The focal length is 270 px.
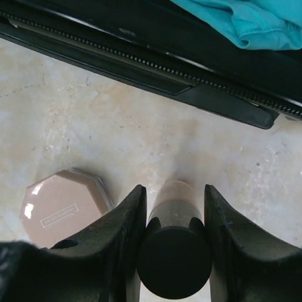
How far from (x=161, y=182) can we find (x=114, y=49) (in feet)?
0.450

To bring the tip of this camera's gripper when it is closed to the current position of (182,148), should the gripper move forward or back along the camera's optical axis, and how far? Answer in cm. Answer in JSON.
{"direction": "forward", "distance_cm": 7.9}

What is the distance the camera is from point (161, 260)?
9.6cm

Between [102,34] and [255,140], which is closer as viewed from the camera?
[102,34]

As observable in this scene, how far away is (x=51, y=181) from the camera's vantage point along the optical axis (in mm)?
218

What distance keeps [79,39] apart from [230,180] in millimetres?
158

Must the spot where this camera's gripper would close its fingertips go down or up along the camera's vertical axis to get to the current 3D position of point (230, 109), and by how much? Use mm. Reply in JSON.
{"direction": "up", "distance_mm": 44}

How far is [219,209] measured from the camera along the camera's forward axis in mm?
101

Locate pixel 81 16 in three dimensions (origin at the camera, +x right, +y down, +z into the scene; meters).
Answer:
(-0.029, -0.058, 0.122)

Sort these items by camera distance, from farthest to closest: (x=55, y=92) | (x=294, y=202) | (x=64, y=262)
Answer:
1. (x=55, y=92)
2. (x=294, y=202)
3. (x=64, y=262)

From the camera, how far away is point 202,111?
0.726ft

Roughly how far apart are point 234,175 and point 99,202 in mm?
111

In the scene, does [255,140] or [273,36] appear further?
[255,140]

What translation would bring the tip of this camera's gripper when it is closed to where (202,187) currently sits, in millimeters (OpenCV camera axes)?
(29, 9, 78)

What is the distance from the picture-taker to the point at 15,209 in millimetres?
257

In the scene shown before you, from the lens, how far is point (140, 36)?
0.121 m

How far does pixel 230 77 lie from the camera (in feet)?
0.377

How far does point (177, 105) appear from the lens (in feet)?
0.738

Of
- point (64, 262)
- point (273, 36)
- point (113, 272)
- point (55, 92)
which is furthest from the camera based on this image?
point (55, 92)

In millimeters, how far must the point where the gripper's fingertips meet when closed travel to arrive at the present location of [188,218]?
41

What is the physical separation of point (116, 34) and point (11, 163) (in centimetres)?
18.4

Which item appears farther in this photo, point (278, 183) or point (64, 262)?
point (278, 183)

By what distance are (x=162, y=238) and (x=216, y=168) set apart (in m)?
0.137

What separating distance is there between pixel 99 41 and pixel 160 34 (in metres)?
0.031

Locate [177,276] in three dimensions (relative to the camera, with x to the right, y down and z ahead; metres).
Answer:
(0.010, 0.045, 0.096)

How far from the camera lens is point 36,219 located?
0.222m

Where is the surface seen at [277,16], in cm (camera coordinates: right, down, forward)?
(6.9, -7.3, 14.0)
